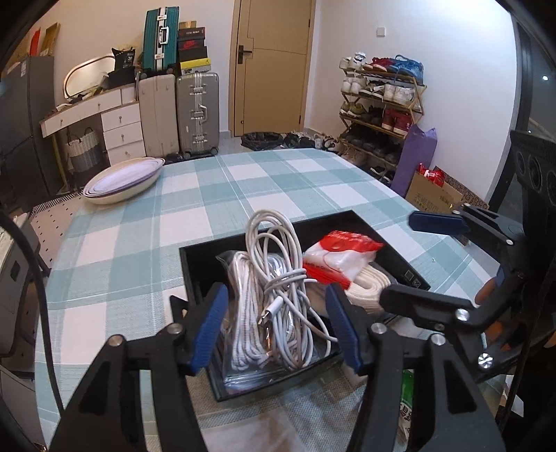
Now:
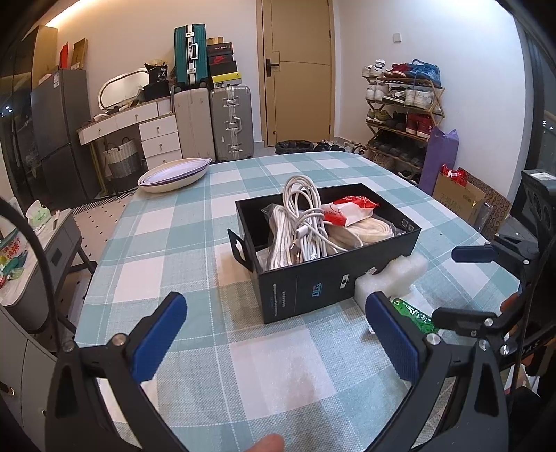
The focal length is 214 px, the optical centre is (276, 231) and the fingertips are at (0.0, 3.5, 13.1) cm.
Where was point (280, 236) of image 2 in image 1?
[244, 305]
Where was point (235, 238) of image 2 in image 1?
[180, 306]
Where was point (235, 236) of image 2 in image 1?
[181, 303]
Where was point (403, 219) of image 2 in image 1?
[407, 271]
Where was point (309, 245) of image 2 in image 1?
[285, 322]
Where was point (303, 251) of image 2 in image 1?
[277, 332]
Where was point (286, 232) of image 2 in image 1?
[251, 296]
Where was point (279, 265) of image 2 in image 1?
[244, 357]
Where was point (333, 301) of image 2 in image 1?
[313, 375]
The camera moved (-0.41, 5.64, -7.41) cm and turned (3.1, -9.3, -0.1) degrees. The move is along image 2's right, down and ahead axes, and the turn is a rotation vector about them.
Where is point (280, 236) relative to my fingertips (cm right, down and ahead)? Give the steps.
Same point in image 1: (244, 305)
Lens distortion: small
Without the rotation = (244, 305) rotated by (-3.1, 9.3, 0.1) degrees = (279, 317)
Disparity in y = 317 - 236 = 81 px
Pixels from centre = 317 - 231 = 86 px
Depth = (focal length · move down - pixels from centre · move ahead) / disparity = (214 · 5.64 - 86 · (-7.41)) / 81 = (1206.96 - (-637.26)) / 81 = 1844.22 / 81 = 22.8 cm
Right of the camera = (x - centre x) · depth / focal length = (280 - 276) · 22.8 / 214 = 0.4 cm
Down from the camera = (y - centre y) · depth / focal length = (236 - 231) · 22.8 / 214 = 0.5 cm
From the fingertips = (right, down, depth) - fingertips = (0.4, 0.5, 22.8) - (0.0, 3.5, 13.1) = (0.4, -3.0, 9.7) cm
Would the fingertips close on that exact spot? no
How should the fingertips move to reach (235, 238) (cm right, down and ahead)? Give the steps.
Same point in image 1: (180, 306)
Lens distortion: too large to triangulate
Depth ≈ 21.2 cm
Right of the camera = (x - centre x) · depth / focal length = (235 - 276) · 21.2 / 214 = -4.1 cm
Down from the camera = (y - centre y) · depth / focal length = (238 - 231) · 21.2 / 214 = 0.7 cm
From the fingertips = (right, down, depth) - fingertips = (-4.1, 0.7, 21.2) - (0.0, 3.5, 13.1) = (-4.1, -2.8, 8.1) cm
Would the fingertips close on that exact spot? no
